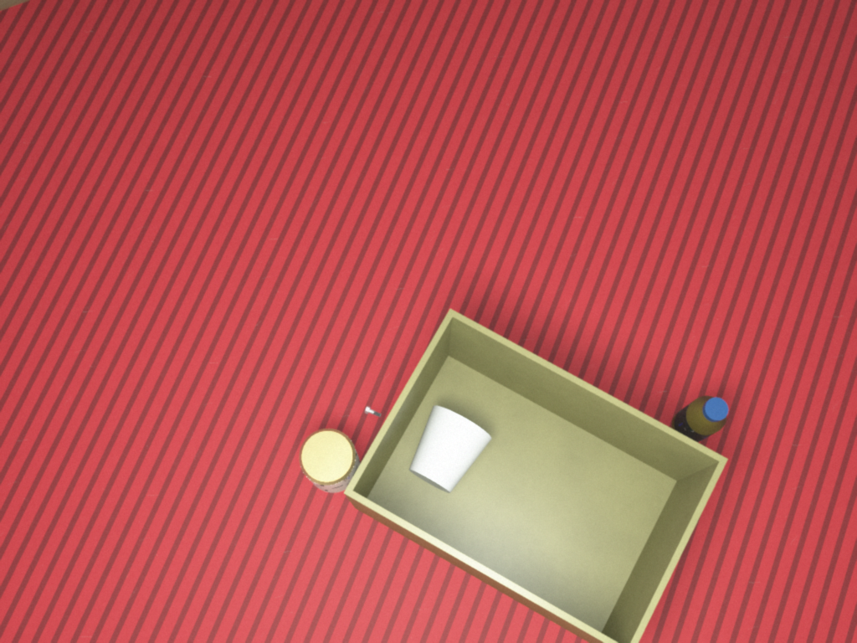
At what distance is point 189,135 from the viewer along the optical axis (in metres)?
1.598

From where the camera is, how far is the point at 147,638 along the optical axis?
4.635ft

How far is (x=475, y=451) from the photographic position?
1.409 m

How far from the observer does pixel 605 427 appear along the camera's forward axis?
140.4cm

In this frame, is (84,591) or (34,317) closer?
(84,591)

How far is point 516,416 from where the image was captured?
1.489m

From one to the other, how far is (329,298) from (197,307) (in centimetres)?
19.2

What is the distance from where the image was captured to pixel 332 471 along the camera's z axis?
53.59 inches

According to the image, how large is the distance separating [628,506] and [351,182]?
0.619m

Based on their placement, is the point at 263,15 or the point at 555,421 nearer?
the point at 555,421

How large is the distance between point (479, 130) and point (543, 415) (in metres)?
0.448

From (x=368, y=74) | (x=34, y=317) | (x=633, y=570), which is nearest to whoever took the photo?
(x=633, y=570)

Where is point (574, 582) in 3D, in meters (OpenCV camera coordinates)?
(0.199, 0.355, 1.432)

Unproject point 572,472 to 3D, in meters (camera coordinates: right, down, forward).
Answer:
(0.200, 0.211, 1.470)

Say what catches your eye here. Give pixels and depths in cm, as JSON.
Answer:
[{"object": "can", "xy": [329, 460], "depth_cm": 136.5}, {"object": "cup", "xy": [447, 449], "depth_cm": 139.2}]

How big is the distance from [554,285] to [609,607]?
458mm

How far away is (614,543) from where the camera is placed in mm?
1445

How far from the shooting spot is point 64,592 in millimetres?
1427
